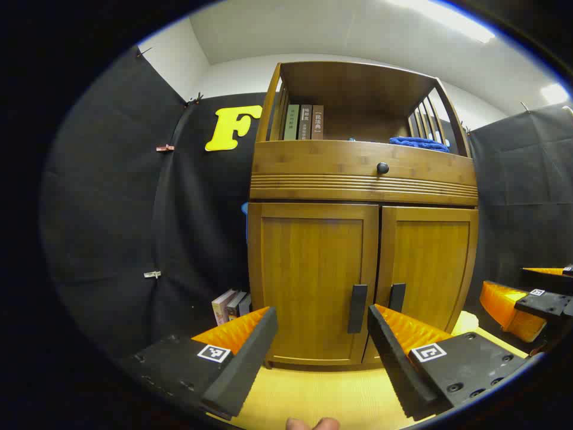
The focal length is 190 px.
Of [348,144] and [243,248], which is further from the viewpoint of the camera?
[243,248]

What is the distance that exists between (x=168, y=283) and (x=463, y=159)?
4.430 feet

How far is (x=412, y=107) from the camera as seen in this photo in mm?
600

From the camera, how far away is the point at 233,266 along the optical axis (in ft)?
2.849

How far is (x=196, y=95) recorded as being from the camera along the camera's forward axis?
0.931 metres

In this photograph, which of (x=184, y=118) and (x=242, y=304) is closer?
(x=242, y=304)

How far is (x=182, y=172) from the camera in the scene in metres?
0.883

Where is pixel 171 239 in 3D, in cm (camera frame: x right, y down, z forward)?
(-61.5, 13.6, 86.6)

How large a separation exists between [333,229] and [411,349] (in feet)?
1.066

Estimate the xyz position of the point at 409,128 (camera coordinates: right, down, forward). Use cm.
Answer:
(56.5, -48.7, 68.5)

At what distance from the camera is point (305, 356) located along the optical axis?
0.392 metres

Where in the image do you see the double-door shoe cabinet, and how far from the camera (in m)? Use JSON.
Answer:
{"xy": [362, 239], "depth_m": 0.367}

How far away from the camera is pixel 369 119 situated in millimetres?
738

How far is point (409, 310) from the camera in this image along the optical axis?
32.6 cm

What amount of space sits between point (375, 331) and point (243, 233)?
2.630 ft

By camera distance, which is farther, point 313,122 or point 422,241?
point 313,122

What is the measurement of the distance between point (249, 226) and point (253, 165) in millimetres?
153

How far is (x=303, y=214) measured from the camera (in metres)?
0.386
